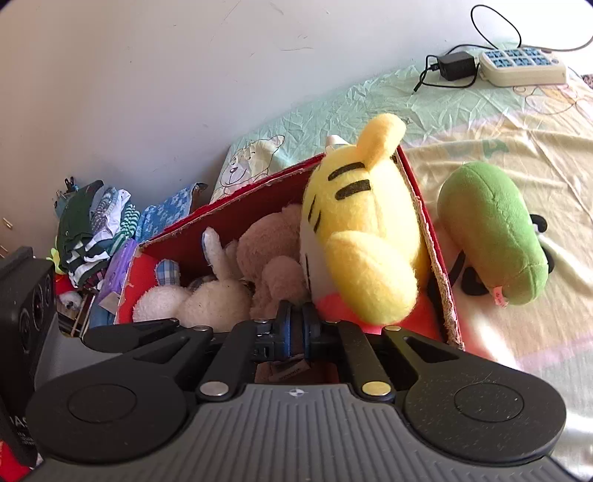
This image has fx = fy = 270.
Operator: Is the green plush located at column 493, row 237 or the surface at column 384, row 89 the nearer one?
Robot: the green plush located at column 493, row 237
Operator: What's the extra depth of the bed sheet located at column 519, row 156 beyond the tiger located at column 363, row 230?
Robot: 123 mm
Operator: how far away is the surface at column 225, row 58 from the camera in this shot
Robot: 463 mm
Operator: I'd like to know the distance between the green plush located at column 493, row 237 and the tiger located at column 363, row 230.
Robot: 130 mm
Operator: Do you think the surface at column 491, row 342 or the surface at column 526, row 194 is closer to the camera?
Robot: the surface at column 491, row 342
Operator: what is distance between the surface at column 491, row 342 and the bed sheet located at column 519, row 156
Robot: 220 mm
